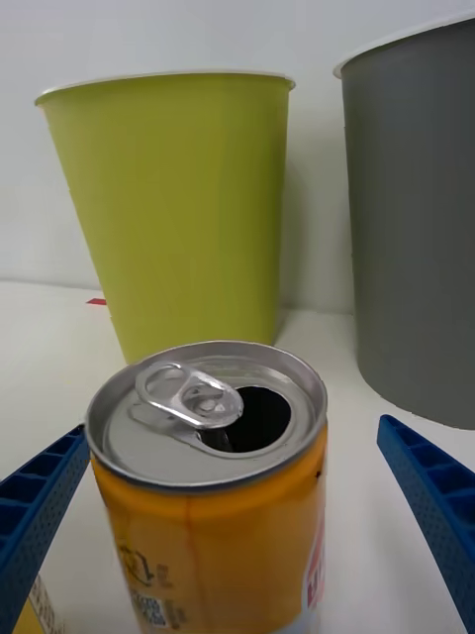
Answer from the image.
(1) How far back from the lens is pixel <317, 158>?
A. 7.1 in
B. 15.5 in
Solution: B
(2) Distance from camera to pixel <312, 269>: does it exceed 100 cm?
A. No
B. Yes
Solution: A
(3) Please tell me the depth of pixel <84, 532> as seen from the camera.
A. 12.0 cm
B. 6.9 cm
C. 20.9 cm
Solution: C
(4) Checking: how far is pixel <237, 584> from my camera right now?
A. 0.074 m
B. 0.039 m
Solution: A
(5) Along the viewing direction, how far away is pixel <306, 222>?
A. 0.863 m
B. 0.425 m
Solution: B
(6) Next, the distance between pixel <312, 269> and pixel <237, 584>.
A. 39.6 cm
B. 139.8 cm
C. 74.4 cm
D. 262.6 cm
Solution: A
